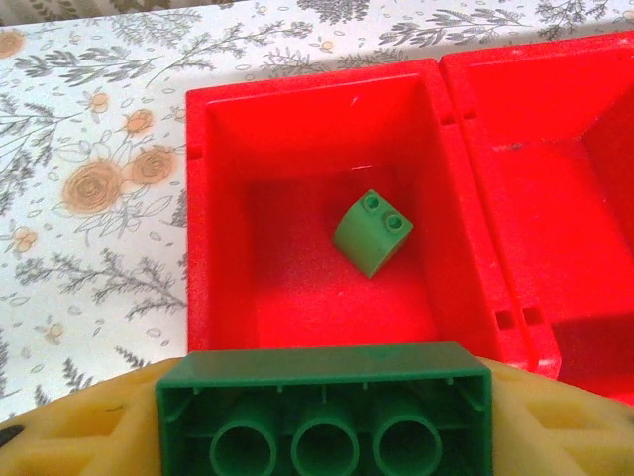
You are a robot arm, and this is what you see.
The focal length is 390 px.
For the green lego near (372,230), the width is 3.9 cm.
The Euclidean distance from the green lego near (372,230) to the red tray near (353,136) measures 5.2 cm.
